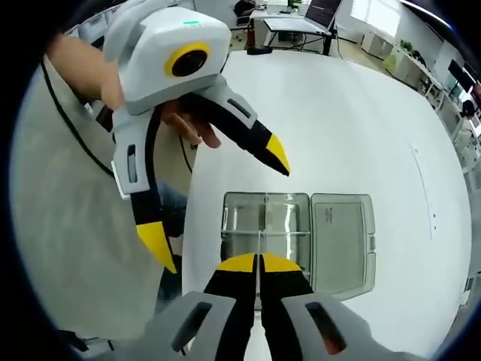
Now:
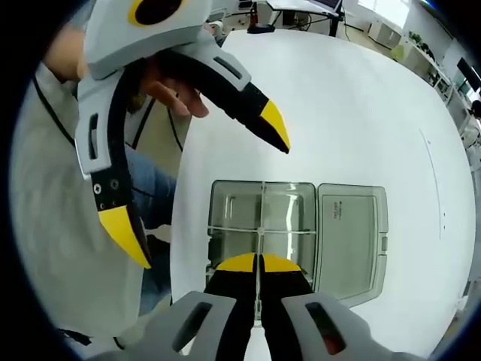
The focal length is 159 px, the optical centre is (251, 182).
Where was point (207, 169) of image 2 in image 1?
[216, 183]
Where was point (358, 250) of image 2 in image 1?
[349, 249]
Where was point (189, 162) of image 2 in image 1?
[200, 176]
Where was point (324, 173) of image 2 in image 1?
[318, 183]
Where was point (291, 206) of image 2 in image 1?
[289, 213]
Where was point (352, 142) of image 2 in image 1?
[341, 157]
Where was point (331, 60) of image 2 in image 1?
[325, 80]
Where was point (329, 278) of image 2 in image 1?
[324, 274]
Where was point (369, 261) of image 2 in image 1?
[360, 259]
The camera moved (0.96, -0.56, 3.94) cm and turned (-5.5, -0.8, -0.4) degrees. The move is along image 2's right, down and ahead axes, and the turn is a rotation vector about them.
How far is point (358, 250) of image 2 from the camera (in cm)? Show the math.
In image 1: (349, 249)
Lens distortion: too large to triangulate
Estimated depth ≈ 16.5 cm
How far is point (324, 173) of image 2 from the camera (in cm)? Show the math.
In image 1: (318, 183)
Lens distortion: too large to triangulate
Estimated depth ≈ 21.8 cm
